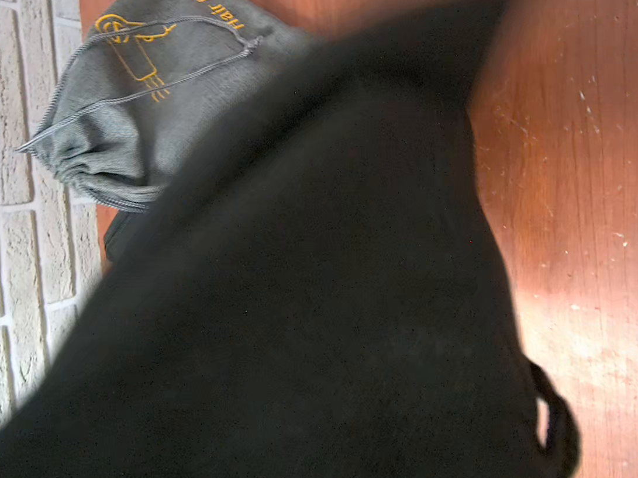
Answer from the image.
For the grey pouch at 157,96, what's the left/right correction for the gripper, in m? 0.131 meters to the left
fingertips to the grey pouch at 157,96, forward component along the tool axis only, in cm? 23.9 centimeters
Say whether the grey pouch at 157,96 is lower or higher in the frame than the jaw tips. higher
